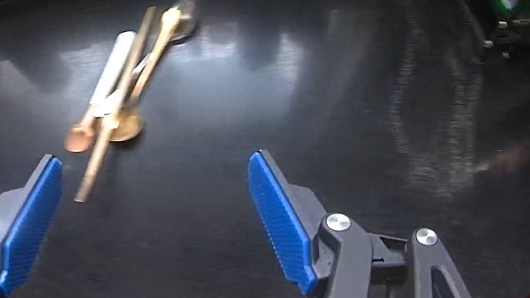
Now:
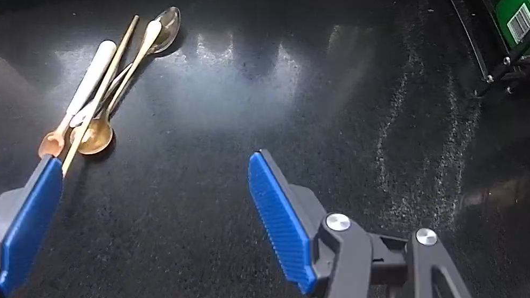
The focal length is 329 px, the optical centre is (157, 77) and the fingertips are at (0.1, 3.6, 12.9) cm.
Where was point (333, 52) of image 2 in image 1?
[337, 30]
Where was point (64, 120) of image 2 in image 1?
[89, 112]
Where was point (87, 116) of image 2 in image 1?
[114, 105]
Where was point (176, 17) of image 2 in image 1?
[193, 6]
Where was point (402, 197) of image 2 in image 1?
[420, 157]
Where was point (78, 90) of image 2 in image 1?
[100, 81]
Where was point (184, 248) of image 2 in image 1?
[202, 237]
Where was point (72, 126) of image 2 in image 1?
[99, 116]
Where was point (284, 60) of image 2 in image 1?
[296, 40]
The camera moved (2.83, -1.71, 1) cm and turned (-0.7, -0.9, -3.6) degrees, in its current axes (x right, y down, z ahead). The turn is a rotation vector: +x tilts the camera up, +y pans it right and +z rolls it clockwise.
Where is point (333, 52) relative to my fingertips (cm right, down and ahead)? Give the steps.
Same point in image 1: (337, 30)
Lens distortion: too large to triangulate
Depth ≈ 30.5 cm
Right of the camera ≈ 18.1 cm
Down from the camera ≈ -2.5 cm
From the fingertips = (right, down, depth) − fingertips = (18.1, -2.5, 30.5) − (0.1, 3.6, 12.9) = (18.0, -6.1, 17.6) cm
Would closing now pinch that exact spot? no
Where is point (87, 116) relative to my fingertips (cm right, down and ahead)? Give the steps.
Same point in image 1: (114, 105)
Lens distortion: small
Without the rotation = (114, 105) rotated by (0.7, 0.9, 3.6) degrees = (118, 98)
Disparity in x = 118 − 87 = 31 px
Pixels from centre = 118 − 157 = -39 px
Depth = (focal length × move right − pixels from centre × move ahead) / disparity = (329 × 2.83 − (-39) × 1) / 31 = (931.07 − (-39)) / 31 = 970.07 / 31 = 31.3 cm
Right of the camera ≈ -6.9 cm
Down from the camera ≈ 3.8 cm
From the fingertips = (right, down, depth) − fingertips = (-6.9, 3.8, 31.3) − (0.1, 3.6, 12.9) = (-7.0, 0.2, 18.4) cm
Would closing now pinch that exact spot? no
